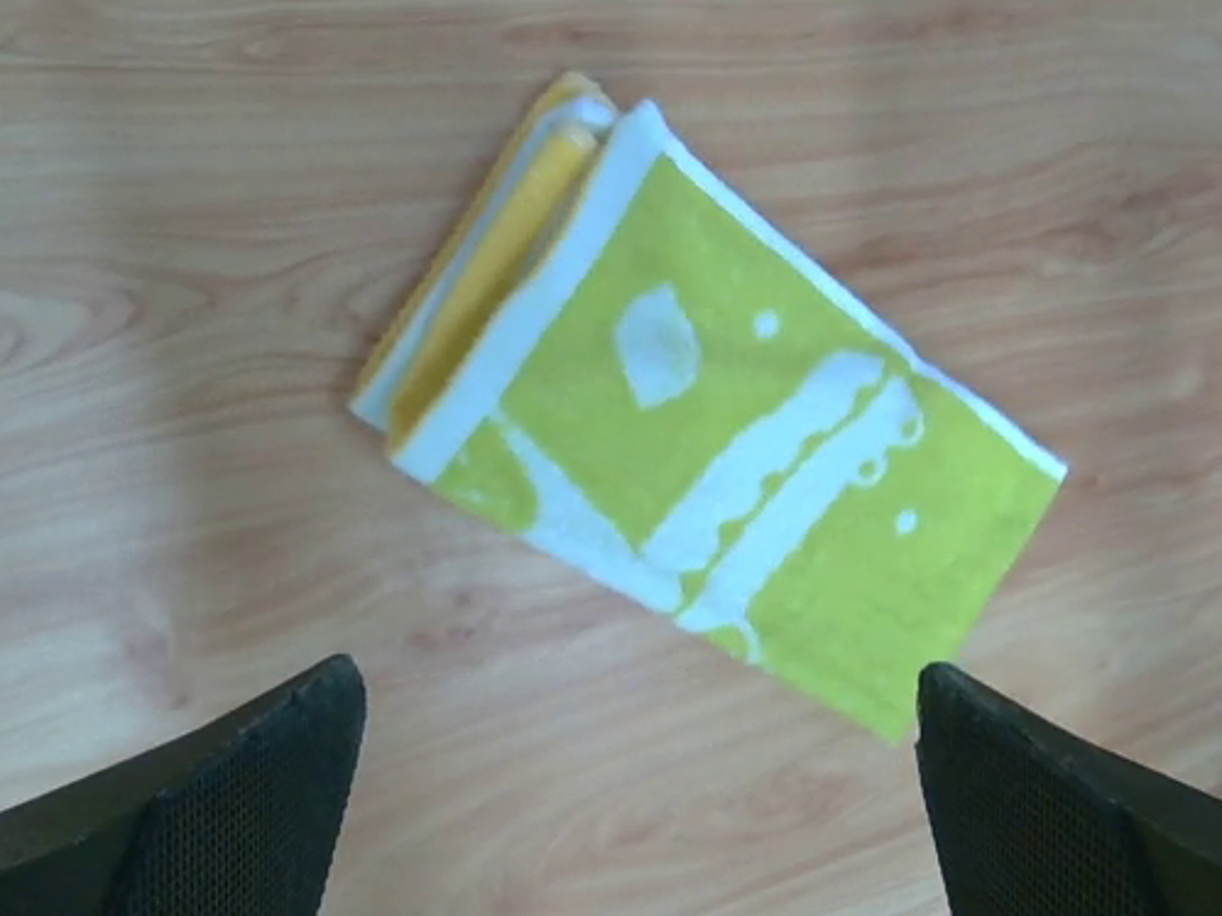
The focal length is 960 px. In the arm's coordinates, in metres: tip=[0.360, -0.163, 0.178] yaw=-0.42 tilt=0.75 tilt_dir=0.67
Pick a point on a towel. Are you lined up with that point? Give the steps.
Towel: at (723, 432)
Spot straight below the gripper: (429, 520)
Error right in the picture: about 0.095 m
Error up in the picture: about 0.026 m
Picture right, in the arm's axes = (cos(yaw), sin(yaw)) = (cos(-0.42), sin(-0.42)) = (0.913, -0.408)
Picture up, in the arm's axes = (-sin(yaw), cos(yaw)) = (0.408, 0.913)
Move = error right * picture right + error up * picture up = 0.095 * (0.913, -0.408) + 0.026 * (0.408, 0.913) = (0.097, -0.015) m
Target = tip + move = (0.360, -0.163) + (0.097, -0.015) = (0.457, -0.178) m
Distance to move = sqrt(0.097^2 + (-0.015)^2) = 0.098 m
Lined up (within 0.02 m)? 0.098 >= 0.02, so no
